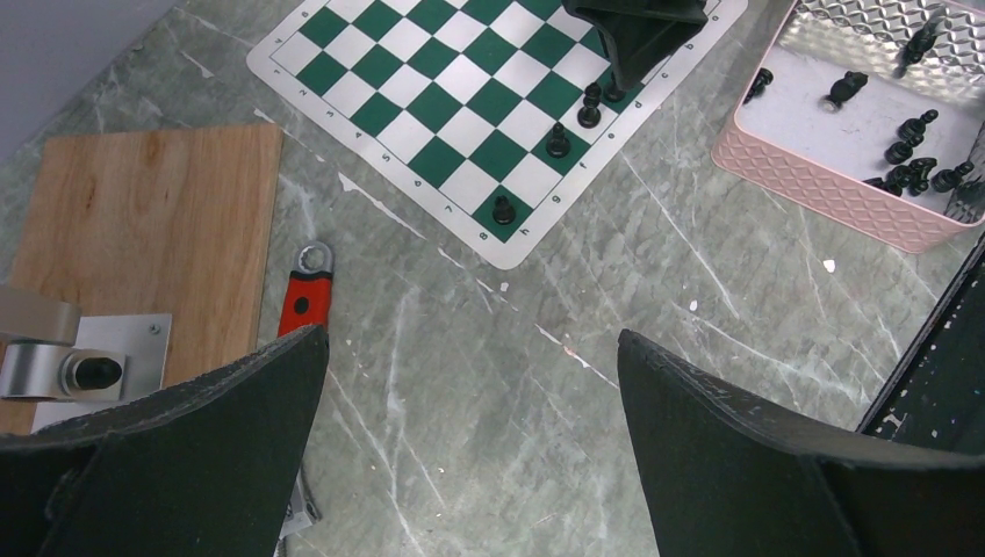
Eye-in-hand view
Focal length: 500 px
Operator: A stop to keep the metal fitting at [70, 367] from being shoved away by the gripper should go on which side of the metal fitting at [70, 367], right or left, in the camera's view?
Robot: Left
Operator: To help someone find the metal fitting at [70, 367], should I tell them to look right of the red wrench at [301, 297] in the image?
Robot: No
